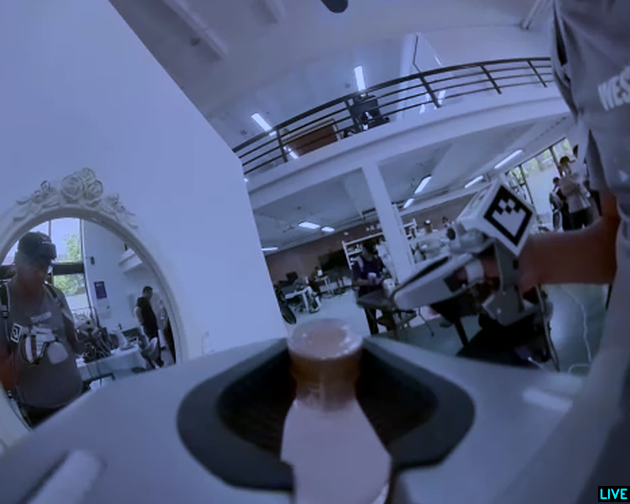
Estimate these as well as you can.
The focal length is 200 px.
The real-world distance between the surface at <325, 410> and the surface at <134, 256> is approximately 24.9 inches.
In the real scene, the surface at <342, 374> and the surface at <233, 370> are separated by 2.1 inches, point to point.
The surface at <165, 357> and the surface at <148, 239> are 14.0 inches apart.
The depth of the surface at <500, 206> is 6.9 inches.
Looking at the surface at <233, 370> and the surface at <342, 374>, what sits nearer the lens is the surface at <233, 370>.
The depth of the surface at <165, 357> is 19.3 inches.
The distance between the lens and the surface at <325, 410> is 4.0 inches.
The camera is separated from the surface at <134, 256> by 18.4 inches.
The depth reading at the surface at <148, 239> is 20.6 inches.
